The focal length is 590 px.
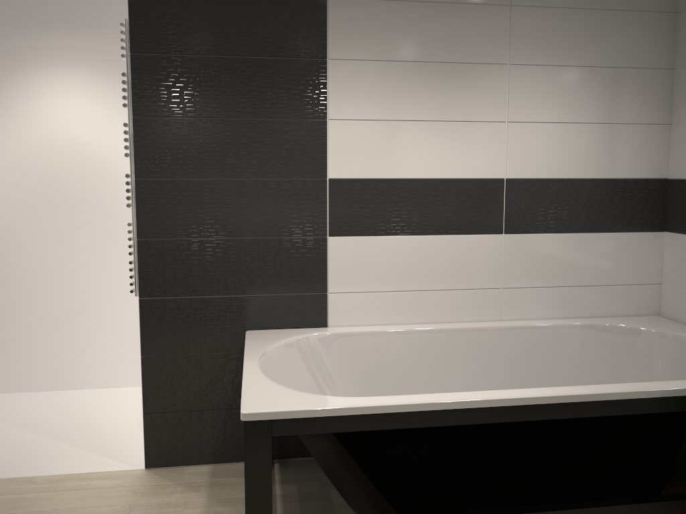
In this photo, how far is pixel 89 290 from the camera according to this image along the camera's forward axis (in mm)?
3899

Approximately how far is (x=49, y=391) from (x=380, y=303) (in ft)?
8.01

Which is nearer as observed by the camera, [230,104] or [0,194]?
[230,104]

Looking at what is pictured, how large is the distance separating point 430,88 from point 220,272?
1343 mm

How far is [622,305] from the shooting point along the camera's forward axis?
315 cm

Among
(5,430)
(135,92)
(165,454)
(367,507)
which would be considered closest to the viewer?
(367,507)

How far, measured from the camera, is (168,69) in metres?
2.69

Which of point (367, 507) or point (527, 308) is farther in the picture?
point (527, 308)

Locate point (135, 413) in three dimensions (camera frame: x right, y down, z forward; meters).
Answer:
(-1.24, 1.06, 3.56)

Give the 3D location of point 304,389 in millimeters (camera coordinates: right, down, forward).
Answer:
(-174, 688, 2689)

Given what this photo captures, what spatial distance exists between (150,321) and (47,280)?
1459 mm

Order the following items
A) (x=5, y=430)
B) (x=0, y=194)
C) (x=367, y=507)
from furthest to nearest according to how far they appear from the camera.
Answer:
(x=0, y=194), (x=5, y=430), (x=367, y=507)

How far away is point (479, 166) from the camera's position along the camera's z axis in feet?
9.69

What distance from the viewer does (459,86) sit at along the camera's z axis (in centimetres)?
289

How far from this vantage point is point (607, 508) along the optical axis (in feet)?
6.98

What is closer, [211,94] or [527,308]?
[211,94]

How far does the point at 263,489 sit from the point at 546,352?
1.69m

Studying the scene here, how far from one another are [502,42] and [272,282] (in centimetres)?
162

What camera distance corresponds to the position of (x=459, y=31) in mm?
2866

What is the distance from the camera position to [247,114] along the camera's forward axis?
2.77 metres

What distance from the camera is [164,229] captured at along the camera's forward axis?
109 inches

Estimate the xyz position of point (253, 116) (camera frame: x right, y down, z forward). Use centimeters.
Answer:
(-42, -56, 277)

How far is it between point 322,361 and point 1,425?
201 centimetres
